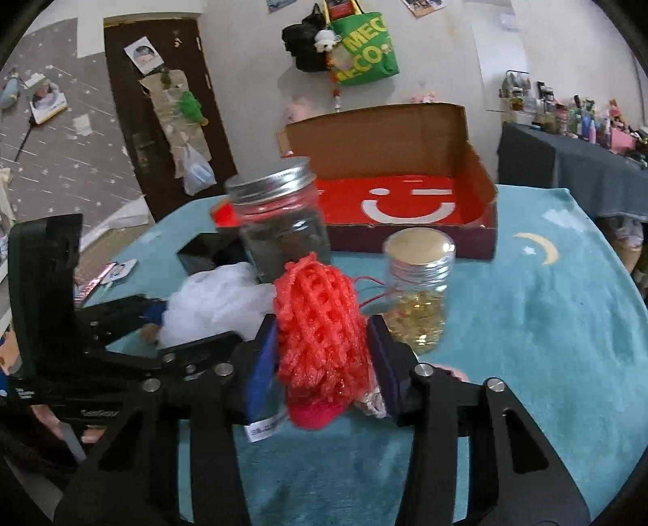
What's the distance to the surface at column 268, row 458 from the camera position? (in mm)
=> Around 112 mm.
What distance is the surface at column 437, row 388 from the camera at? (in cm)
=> Around 6.4 cm.
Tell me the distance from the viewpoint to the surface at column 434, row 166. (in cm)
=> Around 40.2 cm.
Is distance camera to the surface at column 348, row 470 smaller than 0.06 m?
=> No.
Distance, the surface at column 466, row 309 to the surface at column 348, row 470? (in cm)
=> Around 14.6 cm.
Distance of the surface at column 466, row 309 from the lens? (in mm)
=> Around 173 mm.
